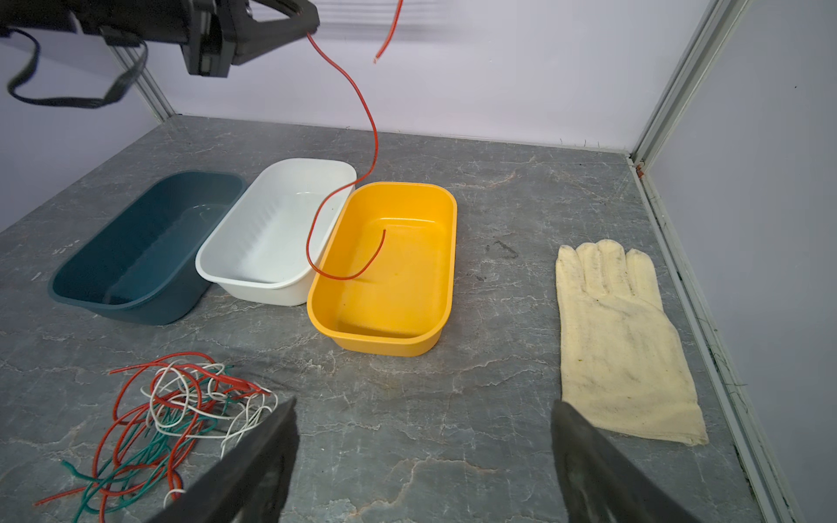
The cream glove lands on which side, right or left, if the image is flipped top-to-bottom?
right
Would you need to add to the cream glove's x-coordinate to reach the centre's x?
no
